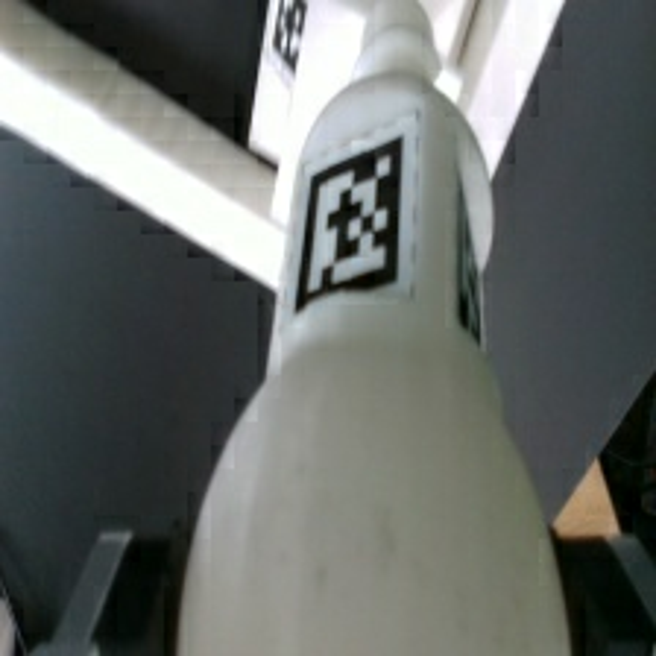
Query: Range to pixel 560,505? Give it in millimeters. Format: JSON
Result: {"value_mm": 335}
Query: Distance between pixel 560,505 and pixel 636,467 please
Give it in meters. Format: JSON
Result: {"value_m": 1.175}
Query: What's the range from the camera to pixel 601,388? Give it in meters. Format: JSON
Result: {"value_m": 0.295}
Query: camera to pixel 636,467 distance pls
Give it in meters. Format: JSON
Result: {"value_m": 1.283}
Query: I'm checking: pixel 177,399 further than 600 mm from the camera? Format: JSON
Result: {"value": false}
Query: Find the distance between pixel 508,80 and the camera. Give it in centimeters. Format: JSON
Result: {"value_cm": 19.4}
